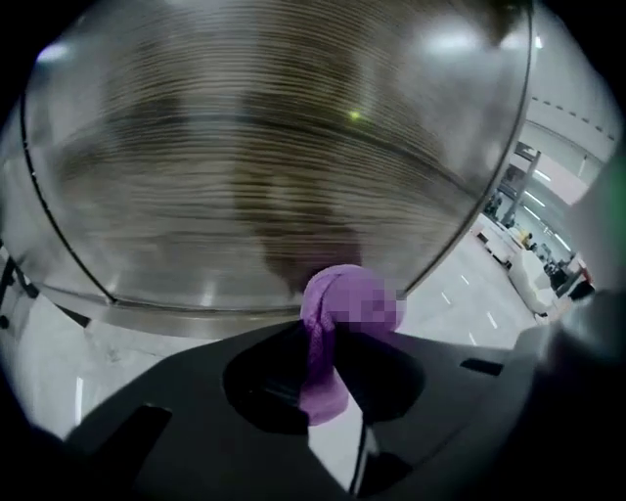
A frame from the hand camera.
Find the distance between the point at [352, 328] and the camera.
9.2 cm
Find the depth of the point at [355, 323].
9.1 cm
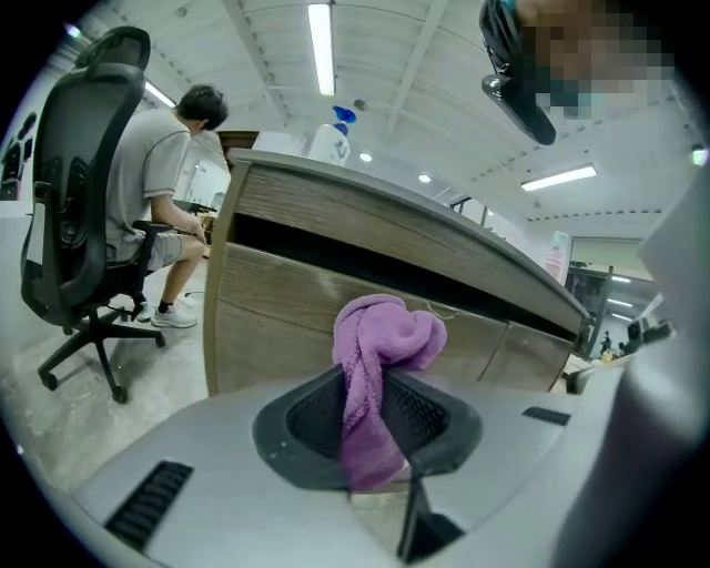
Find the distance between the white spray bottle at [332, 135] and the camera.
21.0 cm
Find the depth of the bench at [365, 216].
14.8 cm
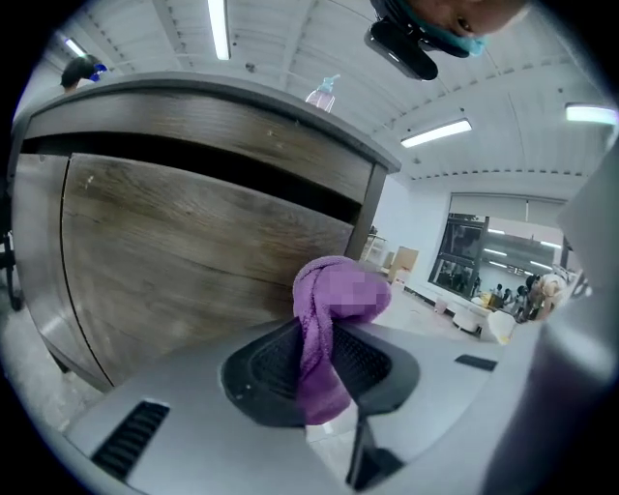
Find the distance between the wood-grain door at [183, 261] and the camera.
10.2 cm
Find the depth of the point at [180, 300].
10.6 cm
